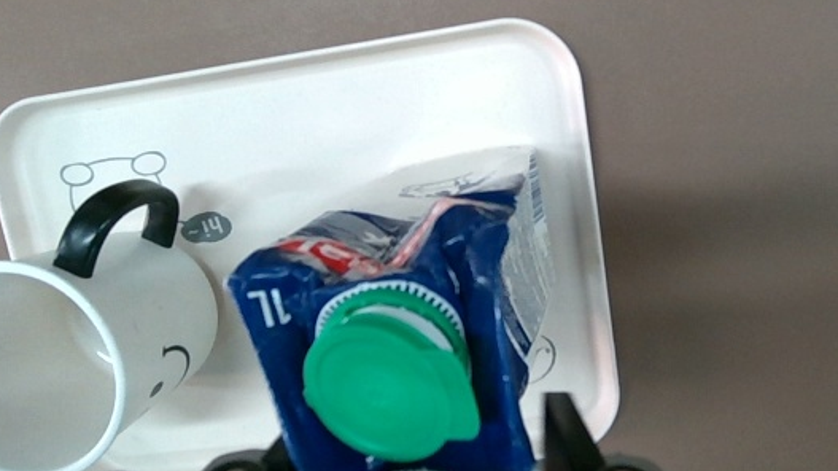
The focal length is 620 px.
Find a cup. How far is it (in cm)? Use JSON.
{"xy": [94, 371], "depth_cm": 30.4}
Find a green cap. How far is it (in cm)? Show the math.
Pixel: (387, 371)
Opposite edges: (368, 284), (401, 460)
Apparent size = sqrt((401 - 368)^2 + (460 - 284)^2) = 179 px
Real size ≈ 3.0 cm
Depth = focal length * real size / apparent size = 620 * 3.0 / 179 = 10.4 cm
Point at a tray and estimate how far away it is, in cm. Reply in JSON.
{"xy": [256, 144], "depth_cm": 31.2}
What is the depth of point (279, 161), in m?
0.312
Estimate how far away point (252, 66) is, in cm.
30.6
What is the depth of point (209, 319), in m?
0.316
